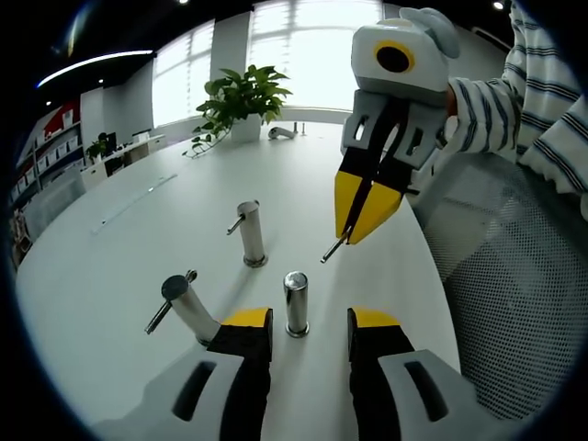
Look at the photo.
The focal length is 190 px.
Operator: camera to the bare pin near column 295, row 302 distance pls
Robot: It's about 106 millimetres away.
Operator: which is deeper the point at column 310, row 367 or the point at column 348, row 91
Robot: The point at column 348, row 91 is further away.
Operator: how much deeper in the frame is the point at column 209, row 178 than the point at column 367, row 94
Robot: About 265 millimetres further away.
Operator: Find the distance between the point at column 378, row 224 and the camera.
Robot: Roughly 125 millimetres from the viewpoint.
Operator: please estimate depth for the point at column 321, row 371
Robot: The camera is 109 millimetres from the point at column 321, row 371.
